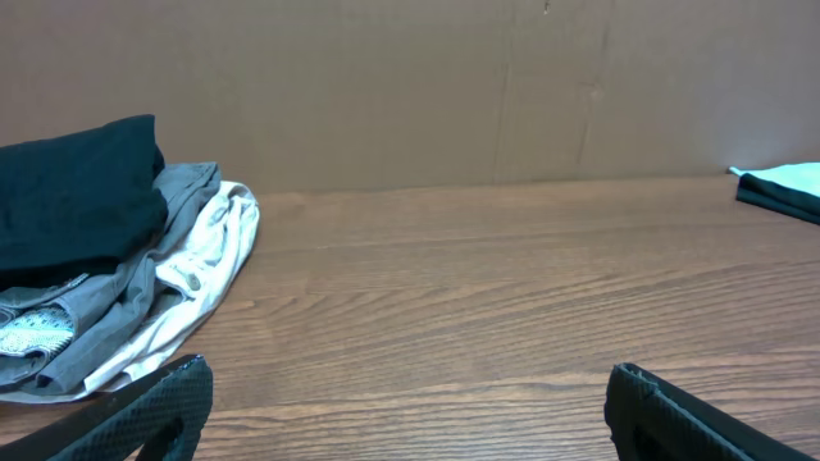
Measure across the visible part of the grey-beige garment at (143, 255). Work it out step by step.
Actual size ≈ 25.8 cm
Opposite edges: (26, 391), (218, 170)
Size in pixels = √((218 - 26)² + (391 - 170)²) = 293 px
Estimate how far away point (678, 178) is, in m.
0.695
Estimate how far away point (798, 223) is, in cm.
55.4
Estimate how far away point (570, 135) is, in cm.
63.8
